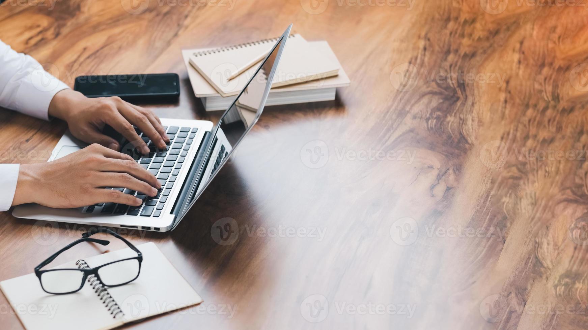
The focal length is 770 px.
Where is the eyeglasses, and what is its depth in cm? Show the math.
Pixel: (84, 271)
Endpoints: (39, 279), (141, 258)
Span in the image = √((141 - 39)² + (279 - 258)²) = 104 px
Actual span ≈ 12.6 cm
Depth = focal length · actual span / span in the image = 770 · 12.6 / 104 = 93.3 cm
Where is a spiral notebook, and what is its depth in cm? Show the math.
Pixel: (250, 56)
Endpoints: (194, 67), (336, 62)
Span in the image = √((336 - 194)² + (67 - 62)²) = 142 px
Actual span ≈ 22.7 cm
Depth = focal length · actual span / span in the image = 770 · 22.7 / 142 = 123.1 cm
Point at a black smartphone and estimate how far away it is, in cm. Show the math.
Pixel: (131, 86)
Endpoints: (73, 85), (179, 89)
Span in the image = √((179 - 73)² + (89 - 85)²) = 106 px
Actual span ≈ 16.7 cm
Depth = focal length · actual span / span in the image = 770 · 16.7 / 106 = 121.3 cm
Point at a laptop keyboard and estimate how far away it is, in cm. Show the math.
Pixel: (157, 168)
Endpoints: (118, 214), (195, 127)
Span in the image = √((195 - 118)² + (214 - 127)²) = 116 px
Actual span ≈ 16.2 cm
Depth = focal length · actual span / span in the image = 770 · 16.2 / 116 = 107.5 cm
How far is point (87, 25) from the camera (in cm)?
136.0
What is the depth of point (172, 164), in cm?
107.4
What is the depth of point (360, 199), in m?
1.047
